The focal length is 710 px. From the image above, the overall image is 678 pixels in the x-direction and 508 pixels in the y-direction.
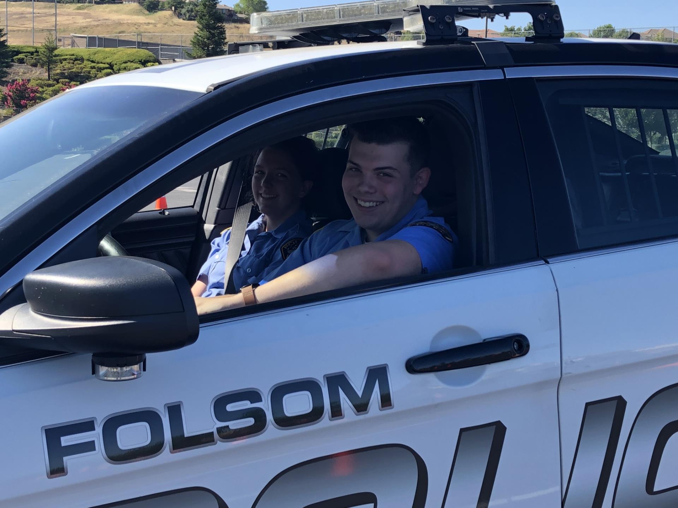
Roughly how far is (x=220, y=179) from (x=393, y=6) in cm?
141

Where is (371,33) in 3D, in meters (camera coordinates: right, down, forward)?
(0.11, -0.77, 2.47)

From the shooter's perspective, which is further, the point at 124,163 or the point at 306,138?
the point at 306,138

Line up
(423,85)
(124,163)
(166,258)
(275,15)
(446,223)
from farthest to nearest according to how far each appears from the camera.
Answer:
(166,258) > (275,15) > (446,223) > (423,85) > (124,163)

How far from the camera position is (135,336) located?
3.86 feet

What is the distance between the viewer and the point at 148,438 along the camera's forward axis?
1310 mm

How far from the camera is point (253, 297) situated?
1803 millimetres

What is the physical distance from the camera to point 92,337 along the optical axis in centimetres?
118

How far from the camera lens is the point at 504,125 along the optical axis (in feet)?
5.60

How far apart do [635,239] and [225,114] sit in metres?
1.08

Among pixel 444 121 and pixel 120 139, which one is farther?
pixel 444 121

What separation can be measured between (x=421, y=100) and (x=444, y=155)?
0.32m

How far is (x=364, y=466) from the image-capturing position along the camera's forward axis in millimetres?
1454

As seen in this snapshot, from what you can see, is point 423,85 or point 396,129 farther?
point 396,129

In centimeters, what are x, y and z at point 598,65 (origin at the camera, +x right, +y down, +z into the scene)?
(68, -49, 185)

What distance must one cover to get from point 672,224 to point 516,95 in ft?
1.89

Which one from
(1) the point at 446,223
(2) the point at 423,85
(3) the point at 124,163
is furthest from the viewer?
(1) the point at 446,223

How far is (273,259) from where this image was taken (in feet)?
8.54

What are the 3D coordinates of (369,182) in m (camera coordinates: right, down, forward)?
(0.09, -0.22, 2.16)

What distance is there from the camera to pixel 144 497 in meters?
1.31

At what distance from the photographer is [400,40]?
2105mm

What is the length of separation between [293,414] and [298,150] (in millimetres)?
1479

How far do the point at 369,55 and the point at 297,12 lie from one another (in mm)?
863
